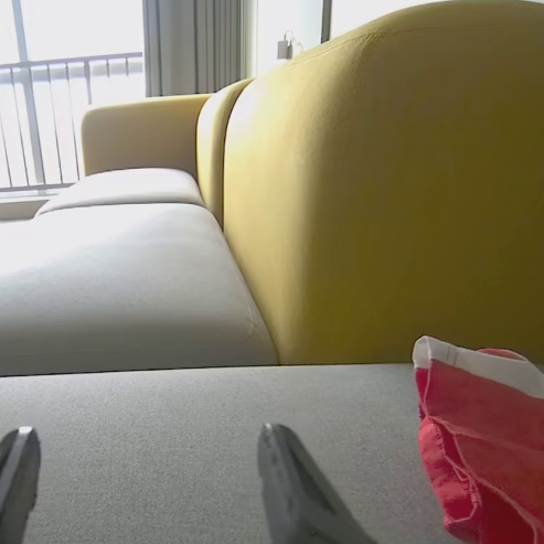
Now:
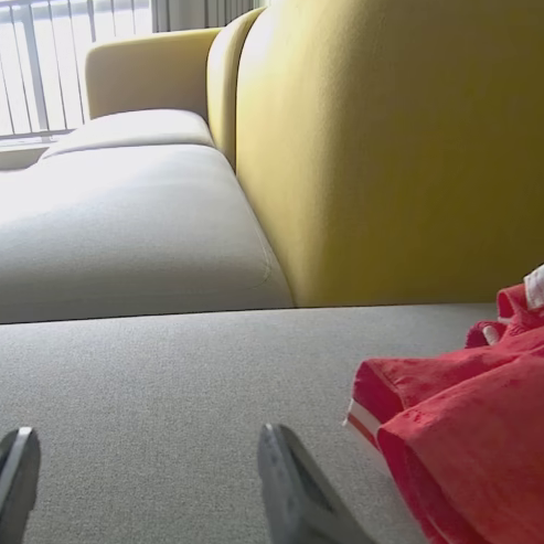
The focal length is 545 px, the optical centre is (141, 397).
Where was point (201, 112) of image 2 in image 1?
[191, 171]
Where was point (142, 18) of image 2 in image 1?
[136, 82]
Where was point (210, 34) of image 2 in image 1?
[199, 100]
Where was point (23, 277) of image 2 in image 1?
[20, 331]
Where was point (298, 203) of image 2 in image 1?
[280, 265]
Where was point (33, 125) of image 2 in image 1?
[30, 179]
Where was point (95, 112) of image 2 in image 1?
[90, 169]
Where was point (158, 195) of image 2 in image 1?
[149, 253]
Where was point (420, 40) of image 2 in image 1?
[387, 126]
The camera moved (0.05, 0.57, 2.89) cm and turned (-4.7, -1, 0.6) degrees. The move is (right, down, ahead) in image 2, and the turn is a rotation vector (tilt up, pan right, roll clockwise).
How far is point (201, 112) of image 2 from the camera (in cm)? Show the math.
Same point in image 1: (191, 171)
Lens distortion: small
Without the rotation = (191, 171) rotated by (4.7, 1, -0.6) degrees = (200, 116)
Disparity in y = 116 − 112 = 4 px, too small to triangulate
Depth by eye ≈ 254.2 cm
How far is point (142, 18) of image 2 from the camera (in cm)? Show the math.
Same point in image 1: (136, 82)
Lens distortion: too large to triangulate
Depth by eye ≈ 337.5 cm
